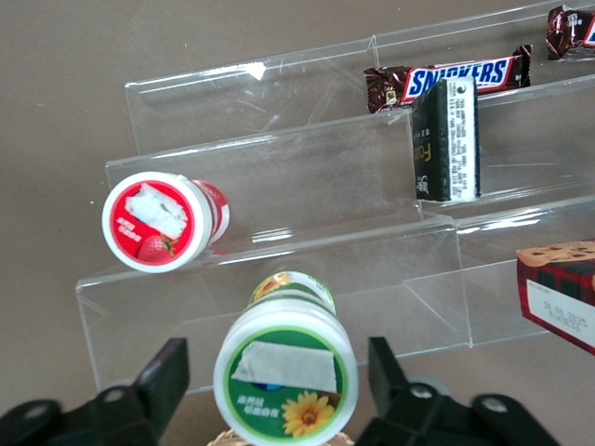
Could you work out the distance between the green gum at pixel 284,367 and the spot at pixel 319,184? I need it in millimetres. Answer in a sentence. A string stretched from the green gum at pixel 284,367 to the spot at pixel 319,184 would measure 178 millimetres.
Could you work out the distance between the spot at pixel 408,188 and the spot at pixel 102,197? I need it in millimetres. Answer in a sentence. A string stretched from the spot at pixel 408,188 to the spot at pixel 102,197 would measure 295 millimetres.
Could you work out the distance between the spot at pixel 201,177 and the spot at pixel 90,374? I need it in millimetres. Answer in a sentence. A string stretched from the spot at pixel 201,177 to the spot at pixel 90,374 would measure 259 millimetres.
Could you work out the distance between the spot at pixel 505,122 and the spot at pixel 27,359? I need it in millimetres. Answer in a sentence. A string stretched from the spot at pixel 505,122 to the spot at pixel 27,359 would measure 539 millimetres.
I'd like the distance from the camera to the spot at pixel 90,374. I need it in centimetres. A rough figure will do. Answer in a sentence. In this image, the depth of the spot at pixel 90,374 is roughly 37 centimetres.
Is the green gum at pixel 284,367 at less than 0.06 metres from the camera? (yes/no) no
